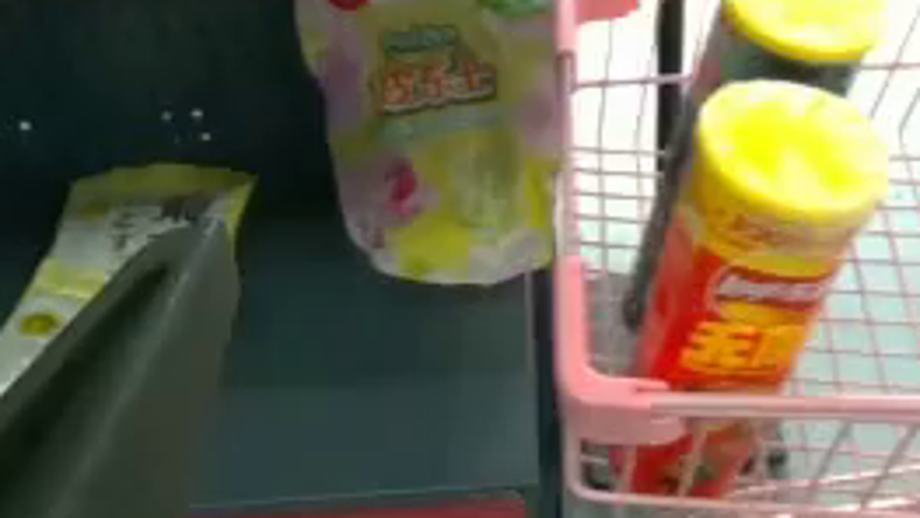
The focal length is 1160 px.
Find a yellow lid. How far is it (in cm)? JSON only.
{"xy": [795, 155], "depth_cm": 40.2}
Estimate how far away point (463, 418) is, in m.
0.708
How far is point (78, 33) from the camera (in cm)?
76.9
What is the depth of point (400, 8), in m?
0.699
